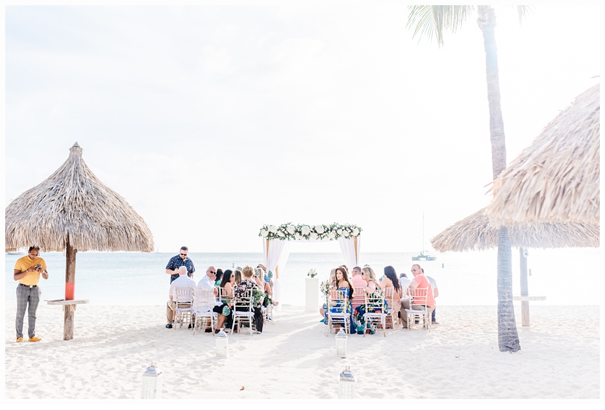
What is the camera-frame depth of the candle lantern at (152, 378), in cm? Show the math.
Opposite edges: (153, 361), (150, 398)
True size across the line of sight ≈ 37.0 cm
Apparent size = sqrt((153 - 150)^2 + (398 - 361)^2) = 37 px
Focal length ≈ 390 px
Depth = focal length * true size / apparent size = 390 * 37.0 / 37 = 390.0 cm
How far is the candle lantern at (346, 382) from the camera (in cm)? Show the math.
Opposite edges: (348, 365), (346, 398)
True size across the line of sight ≈ 32.6 cm
Apparent size = sqrt((348 - 346)^2 + (398 - 365)^2) = 33 px
Depth = focal length * true size / apparent size = 390 * 32.6 / 33 = 385.3 cm
